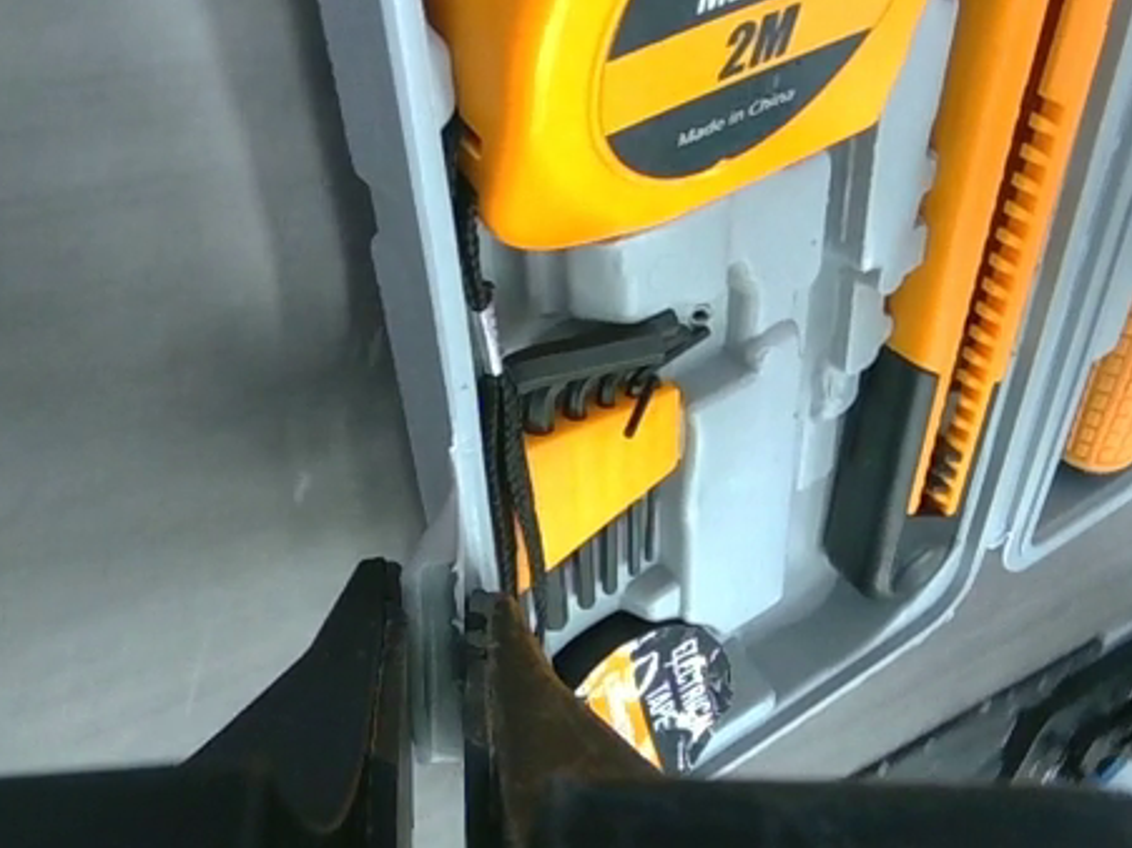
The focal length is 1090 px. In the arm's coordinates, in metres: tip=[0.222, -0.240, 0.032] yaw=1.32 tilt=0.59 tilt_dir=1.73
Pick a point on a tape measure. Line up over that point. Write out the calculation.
Tape measure: pixel (673, 3)
Spot straight below the gripper: (363, 513)
Error right in the picture ≈ 0.018 m
Error up in the picture ≈ 0.079 m
Picture right, in the arm's axes = (cos(yaw), sin(yaw)) = (cos(1.32), sin(1.32)) = (0.248, 0.969)
Picture up, in the arm's axes = (-sin(yaw), cos(yaw)) = (-0.969, 0.248)
Move = error right × picture right + error up × picture up = 0.018 × (0.248, 0.969) + 0.079 × (-0.969, 0.248) = (-0.072, 0.037) m
New position = tip + move = (0.222, -0.240) + (-0.072, 0.037) = (0.150, -0.203) m
Length of the move = √((-0.072)² + 0.037²) = 0.081 m
Lined up to begin with (within 0.02 m)? 0.081 ≥ 0.02, so no
